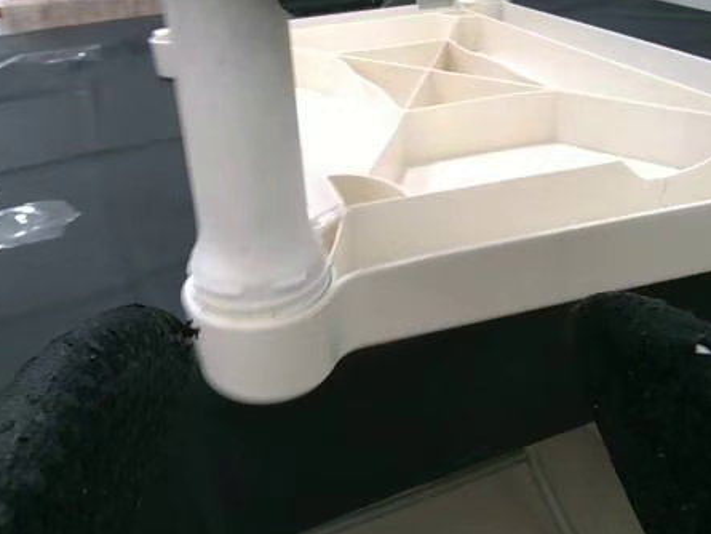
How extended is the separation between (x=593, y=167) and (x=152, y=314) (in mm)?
243

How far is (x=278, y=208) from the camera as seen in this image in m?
0.224

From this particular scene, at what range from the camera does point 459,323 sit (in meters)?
0.275

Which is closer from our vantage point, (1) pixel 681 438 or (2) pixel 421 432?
(1) pixel 681 438

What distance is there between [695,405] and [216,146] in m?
0.170

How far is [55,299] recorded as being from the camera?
0.310 metres

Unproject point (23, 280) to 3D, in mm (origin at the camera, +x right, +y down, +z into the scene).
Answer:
(-172, 7, 326)

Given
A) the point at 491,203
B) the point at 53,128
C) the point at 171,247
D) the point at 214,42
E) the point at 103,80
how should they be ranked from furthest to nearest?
the point at 103,80, the point at 53,128, the point at 171,247, the point at 491,203, the point at 214,42

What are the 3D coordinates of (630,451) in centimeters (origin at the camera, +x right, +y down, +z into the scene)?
(3.6, 2.4, 8.6)

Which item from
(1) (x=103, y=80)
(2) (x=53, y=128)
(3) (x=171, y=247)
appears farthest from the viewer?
(1) (x=103, y=80)

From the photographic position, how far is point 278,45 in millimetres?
204

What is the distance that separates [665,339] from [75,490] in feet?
0.228

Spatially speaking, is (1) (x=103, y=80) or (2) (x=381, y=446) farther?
(1) (x=103, y=80)

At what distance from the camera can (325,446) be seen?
29.0 centimetres

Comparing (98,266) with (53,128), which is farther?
(53,128)

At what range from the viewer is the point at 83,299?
0.308 m

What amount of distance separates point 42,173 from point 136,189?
89 mm

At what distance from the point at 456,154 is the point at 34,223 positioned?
0.268m

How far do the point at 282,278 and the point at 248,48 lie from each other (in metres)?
0.079

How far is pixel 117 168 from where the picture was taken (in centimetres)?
44.9

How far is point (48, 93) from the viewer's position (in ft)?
2.050

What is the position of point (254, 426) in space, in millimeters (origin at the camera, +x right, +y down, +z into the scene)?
(-43, 68, 274)

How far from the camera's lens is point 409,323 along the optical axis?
0.876 ft
